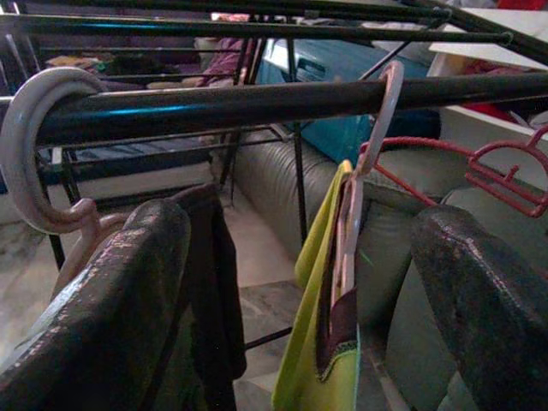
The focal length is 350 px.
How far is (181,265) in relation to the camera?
9.2 centimetres

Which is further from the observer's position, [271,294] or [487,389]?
[271,294]

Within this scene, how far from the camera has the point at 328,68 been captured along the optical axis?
861 mm

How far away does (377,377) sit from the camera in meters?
0.885

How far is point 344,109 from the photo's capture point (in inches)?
6.69

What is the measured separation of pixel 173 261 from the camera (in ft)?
0.273

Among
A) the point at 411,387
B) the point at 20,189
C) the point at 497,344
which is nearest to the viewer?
the point at 497,344

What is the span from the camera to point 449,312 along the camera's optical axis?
3.09 inches

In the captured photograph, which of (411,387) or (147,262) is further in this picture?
(411,387)

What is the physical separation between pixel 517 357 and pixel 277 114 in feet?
0.403

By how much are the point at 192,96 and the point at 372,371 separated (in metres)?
0.932

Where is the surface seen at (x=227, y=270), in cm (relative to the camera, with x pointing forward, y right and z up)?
(40.7, -5.9, -7.6)

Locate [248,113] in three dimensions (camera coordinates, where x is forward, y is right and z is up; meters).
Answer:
(0.148, -0.012, 0.039)

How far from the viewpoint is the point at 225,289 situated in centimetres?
41.4

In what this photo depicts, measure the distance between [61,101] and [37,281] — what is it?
1091mm

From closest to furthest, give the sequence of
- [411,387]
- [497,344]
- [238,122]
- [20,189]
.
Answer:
[497,344]
[20,189]
[238,122]
[411,387]

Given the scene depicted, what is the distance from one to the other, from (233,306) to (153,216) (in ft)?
1.192

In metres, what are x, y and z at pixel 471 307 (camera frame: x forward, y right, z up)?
(0.071, 0.039, -0.021)

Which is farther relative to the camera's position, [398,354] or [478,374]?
[398,354]

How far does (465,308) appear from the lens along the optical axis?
7.3 cm

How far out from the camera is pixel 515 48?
39.0 centimetres

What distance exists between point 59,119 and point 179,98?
0.138 ft

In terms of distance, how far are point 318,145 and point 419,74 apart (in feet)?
0.949
